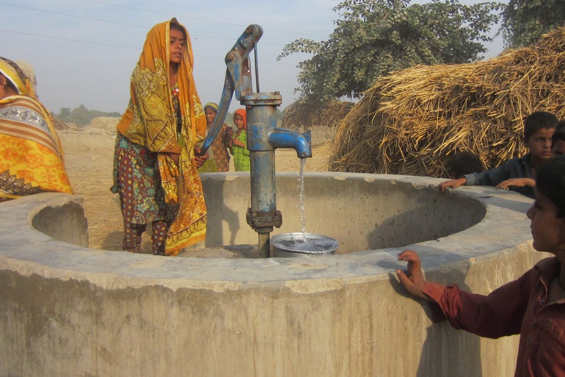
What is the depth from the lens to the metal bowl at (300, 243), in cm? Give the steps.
Opposite edges: (270, 245), (338, 242)
Real size across the view: about 33.3 cm
Size in the image = sqrt((338 - 270)^2 + (245 - 242)^2) = 68 px
Focal length: about 550 px
Distance from the camera = focal length * real size / size in the image = 550 * 33.3 / 68 = 269.3 cm
